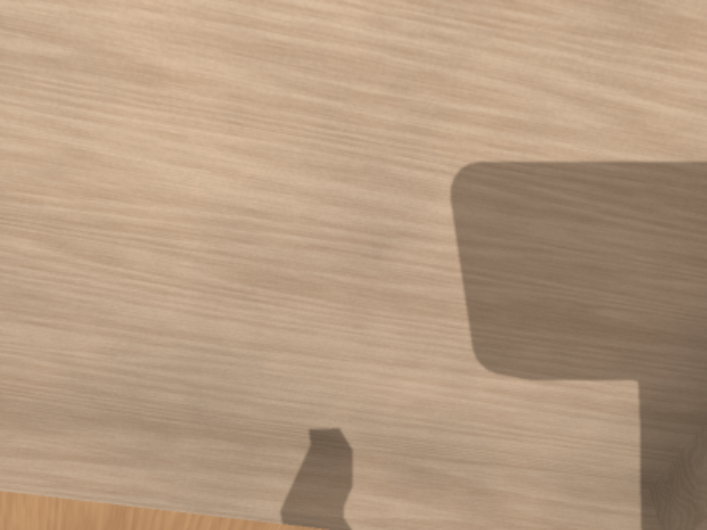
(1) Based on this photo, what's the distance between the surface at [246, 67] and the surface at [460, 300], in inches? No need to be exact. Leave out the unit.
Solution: 3
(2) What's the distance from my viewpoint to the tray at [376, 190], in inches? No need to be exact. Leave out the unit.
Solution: 6
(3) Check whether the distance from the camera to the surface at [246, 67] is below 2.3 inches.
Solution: Nope.
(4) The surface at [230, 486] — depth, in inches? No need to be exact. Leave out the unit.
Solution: 8
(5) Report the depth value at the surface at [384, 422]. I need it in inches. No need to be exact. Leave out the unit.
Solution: 8
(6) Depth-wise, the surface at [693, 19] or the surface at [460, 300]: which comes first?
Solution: surface at [693, 19]
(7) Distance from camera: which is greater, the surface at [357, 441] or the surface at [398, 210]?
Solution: surface at [357, 441]
